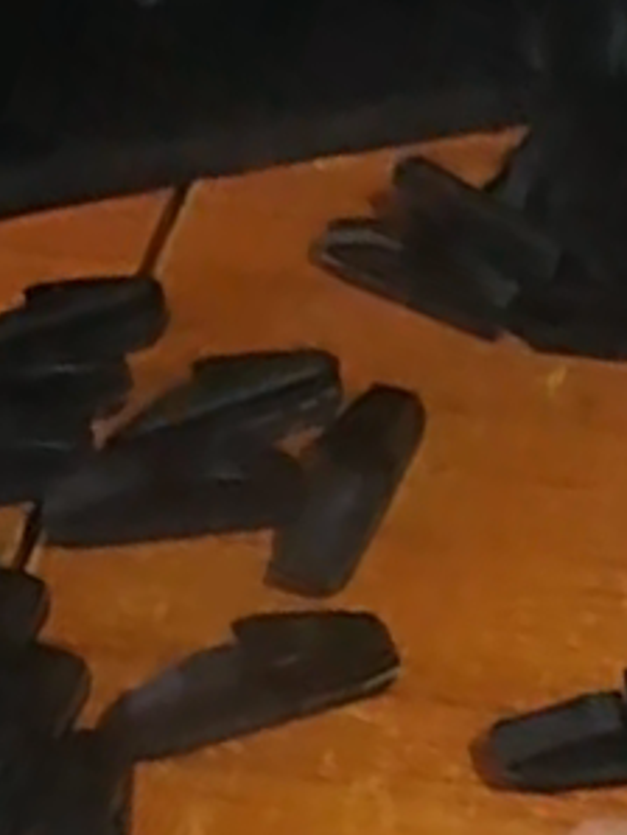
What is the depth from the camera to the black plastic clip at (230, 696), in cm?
43.5
